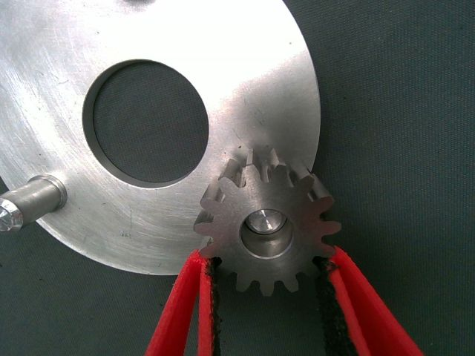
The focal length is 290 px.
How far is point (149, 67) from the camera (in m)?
0.110
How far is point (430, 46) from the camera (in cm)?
10.6
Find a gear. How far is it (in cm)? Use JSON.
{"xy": [264, 207], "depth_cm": 7.8}
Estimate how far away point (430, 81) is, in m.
0.109
